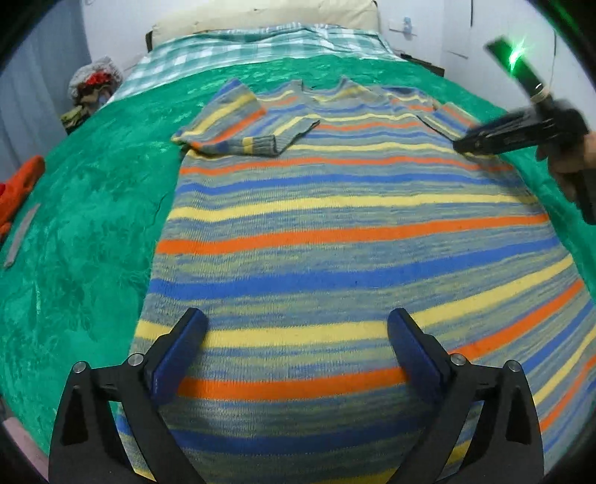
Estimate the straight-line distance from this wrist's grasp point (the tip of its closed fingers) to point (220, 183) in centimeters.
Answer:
9.9

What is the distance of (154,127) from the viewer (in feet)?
0.896

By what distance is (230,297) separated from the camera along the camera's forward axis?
0.104 meters

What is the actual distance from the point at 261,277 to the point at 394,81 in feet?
1.650

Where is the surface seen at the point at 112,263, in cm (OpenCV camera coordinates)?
(-12.4, 1.0, 12.1)

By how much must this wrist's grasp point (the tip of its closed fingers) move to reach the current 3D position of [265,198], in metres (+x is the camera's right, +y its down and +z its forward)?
(-0.018, -0.066, 0.011)

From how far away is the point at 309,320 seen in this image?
9.5 cm

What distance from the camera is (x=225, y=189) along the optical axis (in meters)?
0.150

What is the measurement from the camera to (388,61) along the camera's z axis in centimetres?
63.9

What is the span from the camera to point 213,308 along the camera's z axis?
0.101 meters

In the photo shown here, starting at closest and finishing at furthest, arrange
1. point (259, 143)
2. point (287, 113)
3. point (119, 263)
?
point (119, 263) → point (259, 143) → point (287, 113)

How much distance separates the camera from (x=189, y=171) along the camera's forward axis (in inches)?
6.58

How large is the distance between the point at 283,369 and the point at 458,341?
0.265 ft

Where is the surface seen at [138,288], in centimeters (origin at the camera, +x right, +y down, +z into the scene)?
(-9.0, 2.4, 10.9)

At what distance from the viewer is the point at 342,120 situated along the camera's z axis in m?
0.217

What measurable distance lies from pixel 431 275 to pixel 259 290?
8.6 cm

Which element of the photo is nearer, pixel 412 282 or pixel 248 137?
pixel 412 282

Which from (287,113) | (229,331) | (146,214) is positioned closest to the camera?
(229,331)

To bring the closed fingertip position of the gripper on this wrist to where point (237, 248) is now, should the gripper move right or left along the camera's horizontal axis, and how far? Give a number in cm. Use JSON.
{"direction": "left", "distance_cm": 3.0}

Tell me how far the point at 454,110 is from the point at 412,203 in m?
0.299

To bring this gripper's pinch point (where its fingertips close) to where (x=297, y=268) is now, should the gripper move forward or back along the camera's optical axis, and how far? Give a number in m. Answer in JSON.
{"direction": "back", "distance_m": 0.020}

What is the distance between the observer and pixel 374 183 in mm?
146

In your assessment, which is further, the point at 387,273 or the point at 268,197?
the point at 268,197

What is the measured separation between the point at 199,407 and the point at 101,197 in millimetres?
219

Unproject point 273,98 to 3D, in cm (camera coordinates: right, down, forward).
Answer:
(-2.9, -20.9, 27.4)

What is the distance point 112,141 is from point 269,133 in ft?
1.073

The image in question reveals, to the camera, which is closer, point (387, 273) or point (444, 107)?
point (387, 273)
